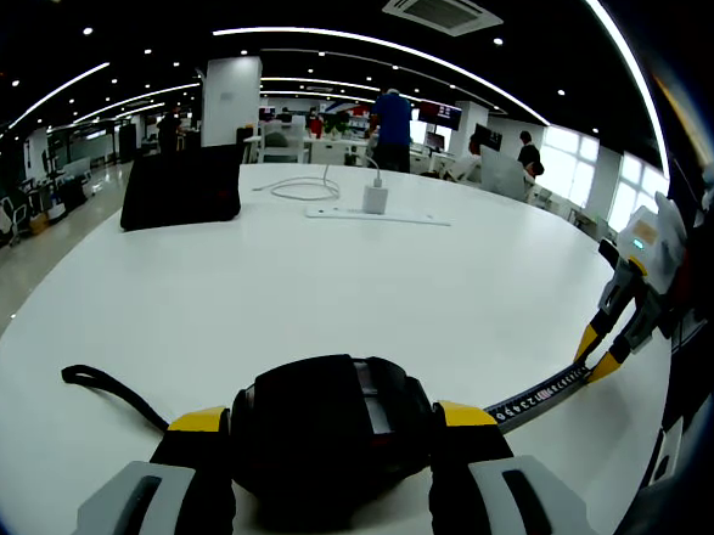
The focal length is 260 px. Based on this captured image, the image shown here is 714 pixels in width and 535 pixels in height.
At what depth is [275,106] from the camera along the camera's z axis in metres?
5.193

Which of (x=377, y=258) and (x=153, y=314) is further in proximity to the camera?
(x=377, y=258)

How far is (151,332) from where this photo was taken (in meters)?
0.166

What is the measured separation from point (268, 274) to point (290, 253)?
2.08 inches

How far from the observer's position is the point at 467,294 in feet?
0.957

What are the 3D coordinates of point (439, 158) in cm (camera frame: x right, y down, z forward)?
(119.7, -157.0, 334.8)

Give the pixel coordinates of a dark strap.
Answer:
(110, 388)

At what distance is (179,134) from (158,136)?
512 mm

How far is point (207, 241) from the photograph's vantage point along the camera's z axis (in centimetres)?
31.4

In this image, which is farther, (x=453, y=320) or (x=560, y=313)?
(x=560, y=313)

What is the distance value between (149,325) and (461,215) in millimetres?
647

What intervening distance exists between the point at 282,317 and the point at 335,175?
64.6cm

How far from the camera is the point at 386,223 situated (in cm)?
45.9

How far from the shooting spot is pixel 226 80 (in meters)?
3.772

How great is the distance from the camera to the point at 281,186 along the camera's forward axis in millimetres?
595

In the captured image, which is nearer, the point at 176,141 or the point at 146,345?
the point at 146,345

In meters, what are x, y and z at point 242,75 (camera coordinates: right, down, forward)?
(-2.255, -4.019, 3.851)

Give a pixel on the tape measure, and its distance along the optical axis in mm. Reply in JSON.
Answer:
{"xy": [335, 441], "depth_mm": 60}

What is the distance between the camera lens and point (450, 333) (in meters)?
0.228
